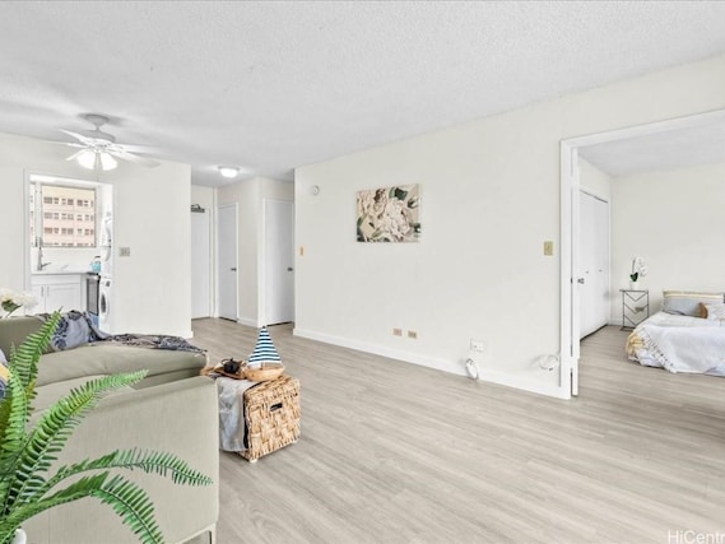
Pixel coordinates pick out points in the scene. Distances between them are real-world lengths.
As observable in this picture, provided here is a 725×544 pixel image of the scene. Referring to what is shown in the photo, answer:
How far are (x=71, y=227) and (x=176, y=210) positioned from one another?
7.33ft

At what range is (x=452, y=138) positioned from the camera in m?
3.83

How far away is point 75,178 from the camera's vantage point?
14.6 feet

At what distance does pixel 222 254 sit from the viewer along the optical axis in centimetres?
703

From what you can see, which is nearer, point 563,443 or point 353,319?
point 563,443

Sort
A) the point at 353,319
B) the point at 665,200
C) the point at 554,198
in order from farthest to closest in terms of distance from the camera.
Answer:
the point at 665,200 > the point at 353,319 > the point at 554,198

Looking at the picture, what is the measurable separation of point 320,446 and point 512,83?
2.87 metres

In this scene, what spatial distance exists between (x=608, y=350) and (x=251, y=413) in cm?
443

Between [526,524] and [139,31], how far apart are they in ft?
10.5

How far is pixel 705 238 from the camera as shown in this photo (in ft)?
18.1

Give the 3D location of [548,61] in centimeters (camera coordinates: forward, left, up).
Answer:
(256, -123, 139)

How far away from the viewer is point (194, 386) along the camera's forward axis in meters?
1.46

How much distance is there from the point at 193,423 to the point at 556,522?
1.59 meters

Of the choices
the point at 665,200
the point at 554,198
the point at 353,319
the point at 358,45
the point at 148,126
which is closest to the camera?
the point at 358,45

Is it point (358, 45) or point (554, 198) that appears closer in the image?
point (358, 45)

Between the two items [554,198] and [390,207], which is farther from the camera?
[390,207]

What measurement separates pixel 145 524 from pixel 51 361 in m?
2.22

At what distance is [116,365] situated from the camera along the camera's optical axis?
96.1 inches

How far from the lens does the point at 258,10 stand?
6.66 ft

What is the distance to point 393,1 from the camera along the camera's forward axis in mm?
1968

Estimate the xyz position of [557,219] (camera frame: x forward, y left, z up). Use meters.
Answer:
(3.17, -1.60, 0.43)

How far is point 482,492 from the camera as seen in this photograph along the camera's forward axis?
1908 mm

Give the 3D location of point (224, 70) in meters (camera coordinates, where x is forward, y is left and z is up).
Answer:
(2.66, 0.94, 1.38)
